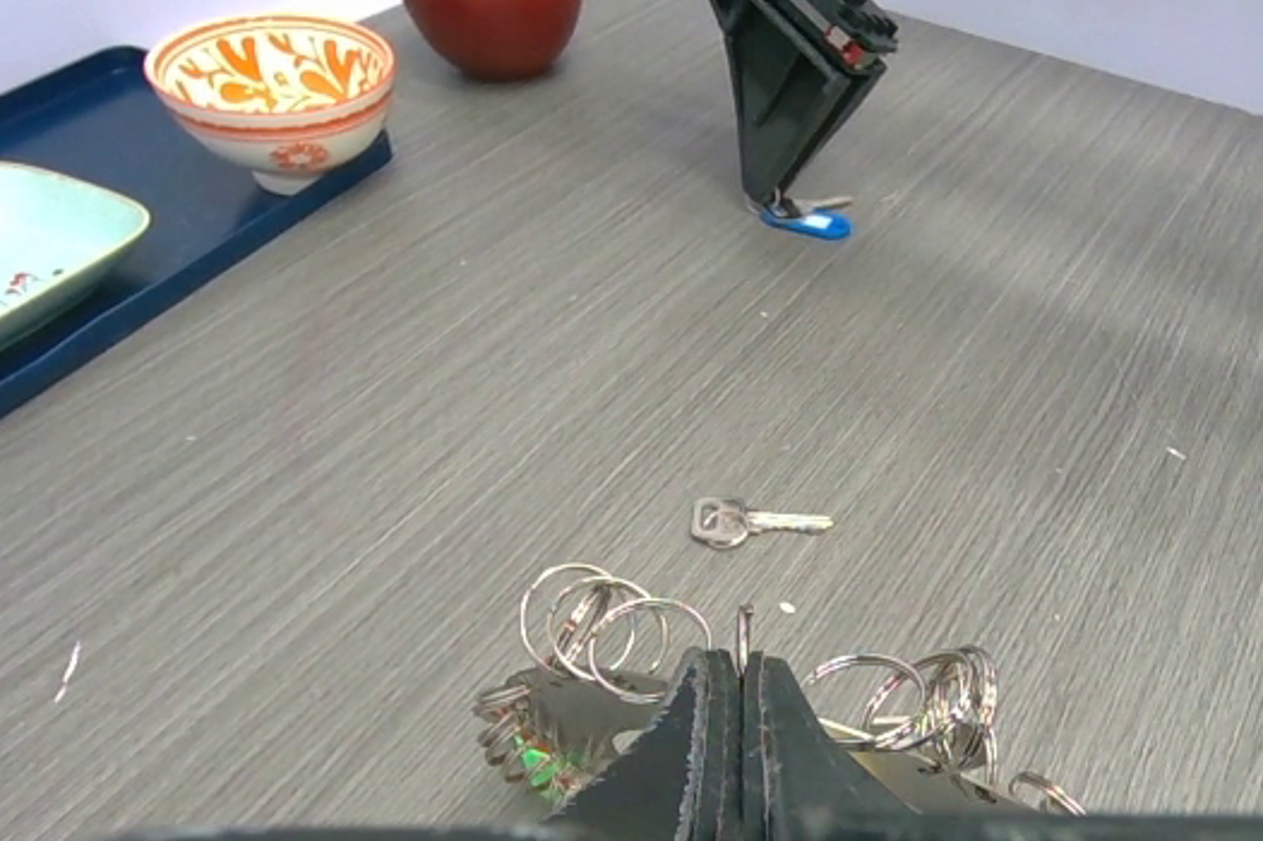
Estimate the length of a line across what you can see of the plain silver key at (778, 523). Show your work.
Physical size ≈ 5.3 cm
Opposite edges: (690, 523), (831, 523)
Size in the image = 831 − 690 = 141 px
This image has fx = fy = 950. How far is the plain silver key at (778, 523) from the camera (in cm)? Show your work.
Depth = focal length × physical size ÷ size in the image = 950 × 5.3 ÷ 141 = 35.7 cm
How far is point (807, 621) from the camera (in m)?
0.329
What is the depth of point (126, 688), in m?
0.302
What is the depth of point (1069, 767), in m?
0.296
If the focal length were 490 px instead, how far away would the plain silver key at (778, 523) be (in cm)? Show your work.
Depth = focal length × physical size ÷ size in the image = 490 × 5.3 ÷ 141 = 18.4 cm
